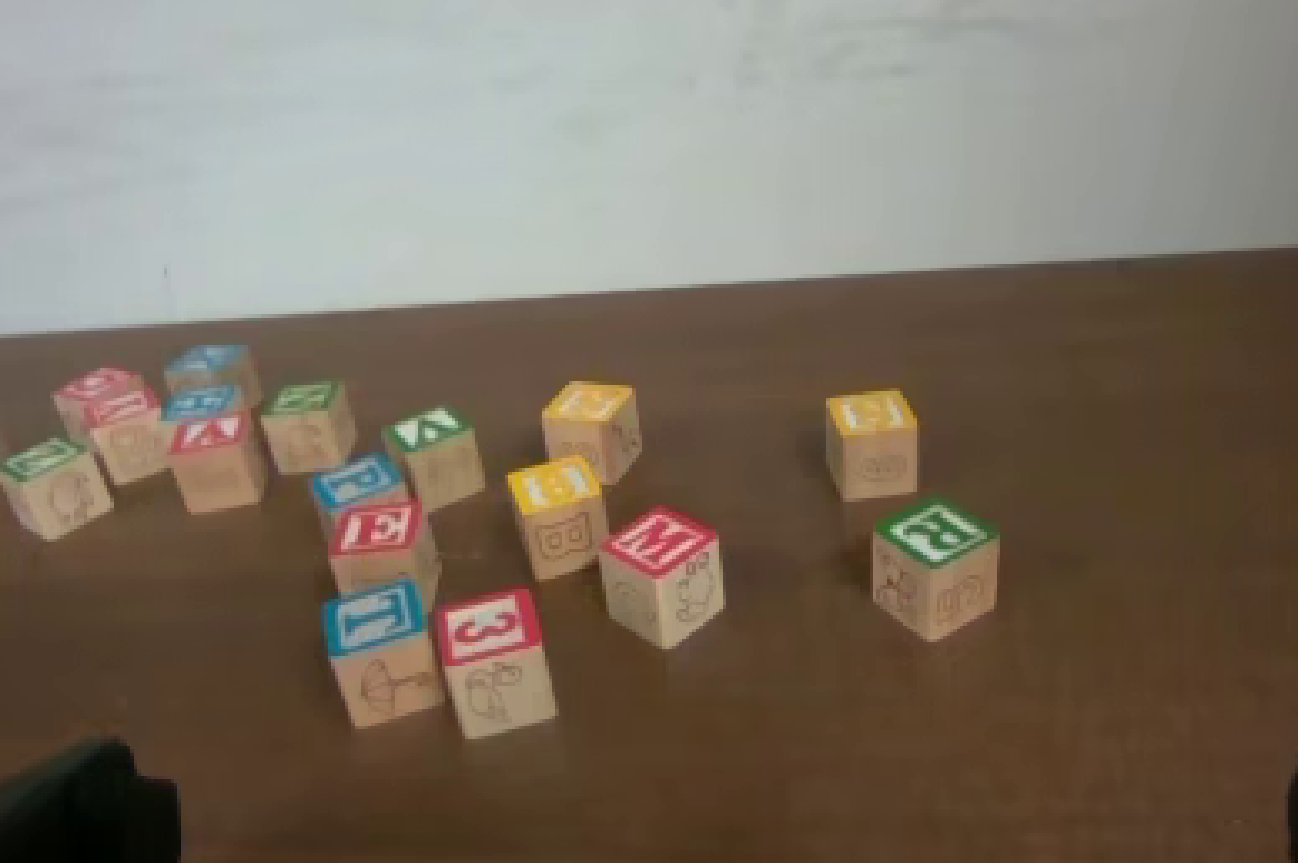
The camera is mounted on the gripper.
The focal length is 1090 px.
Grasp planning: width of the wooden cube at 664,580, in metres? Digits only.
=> 0.046
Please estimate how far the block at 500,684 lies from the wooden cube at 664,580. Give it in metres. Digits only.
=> 0.061
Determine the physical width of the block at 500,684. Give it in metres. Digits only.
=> 0.030
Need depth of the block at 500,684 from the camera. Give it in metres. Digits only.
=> 0.330
